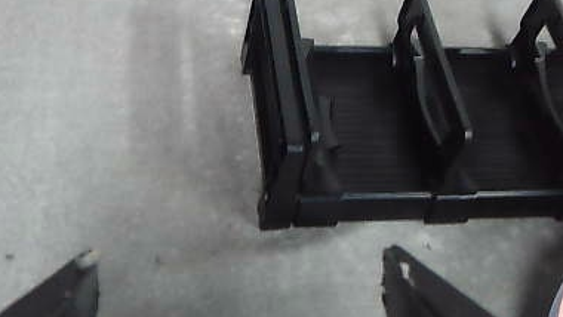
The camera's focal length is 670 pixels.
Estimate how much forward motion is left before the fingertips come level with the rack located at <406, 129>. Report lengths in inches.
approx. 10.6 inches
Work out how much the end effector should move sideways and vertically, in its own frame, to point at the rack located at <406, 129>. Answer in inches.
3.9 inches right / 3.3 inches down
